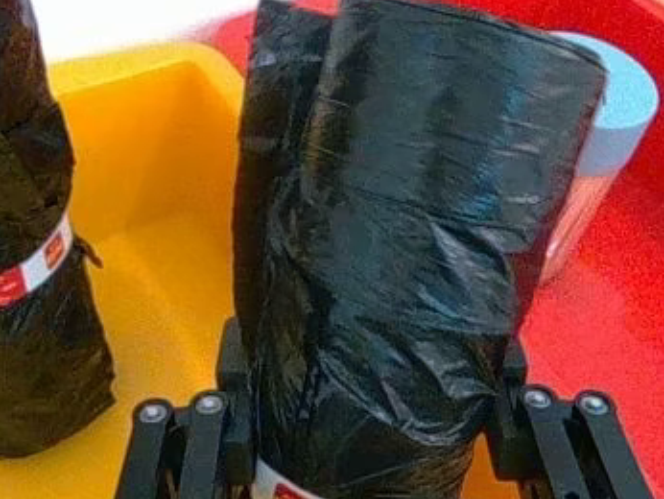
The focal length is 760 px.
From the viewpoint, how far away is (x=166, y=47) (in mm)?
251

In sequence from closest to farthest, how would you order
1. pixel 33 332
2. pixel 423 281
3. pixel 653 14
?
1. pixel 423 281
2. pixel 33 332
3. pixel 653 14

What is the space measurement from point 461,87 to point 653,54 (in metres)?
0.252

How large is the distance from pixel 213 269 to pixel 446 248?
0.163m

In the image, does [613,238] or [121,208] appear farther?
[613,238]

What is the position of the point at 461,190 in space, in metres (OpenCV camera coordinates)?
(0.022, -0.010, 0.127)

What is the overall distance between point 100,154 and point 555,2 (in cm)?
23.4

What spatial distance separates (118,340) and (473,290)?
0.504ft

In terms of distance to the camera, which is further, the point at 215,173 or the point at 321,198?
the point at 215,173

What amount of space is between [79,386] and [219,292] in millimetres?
73

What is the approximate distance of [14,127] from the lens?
0.145m

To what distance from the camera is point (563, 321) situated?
296mm

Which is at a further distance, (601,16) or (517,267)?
(601,16)

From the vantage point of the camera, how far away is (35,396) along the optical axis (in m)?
0.199

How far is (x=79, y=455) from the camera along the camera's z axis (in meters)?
0.225

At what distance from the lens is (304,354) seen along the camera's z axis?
142 millimetres

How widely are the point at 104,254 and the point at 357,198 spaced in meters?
0.168

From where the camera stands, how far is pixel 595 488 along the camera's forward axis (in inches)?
5.52

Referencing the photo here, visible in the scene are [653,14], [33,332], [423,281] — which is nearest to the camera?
[423,281]

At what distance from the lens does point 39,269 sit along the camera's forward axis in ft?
0.552

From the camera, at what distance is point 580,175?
25.5 centimetres

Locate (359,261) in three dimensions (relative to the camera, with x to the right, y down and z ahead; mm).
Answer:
(5, 2, 133)

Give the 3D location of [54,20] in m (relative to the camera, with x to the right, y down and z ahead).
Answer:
(-0.082, -0.068, 0.227)
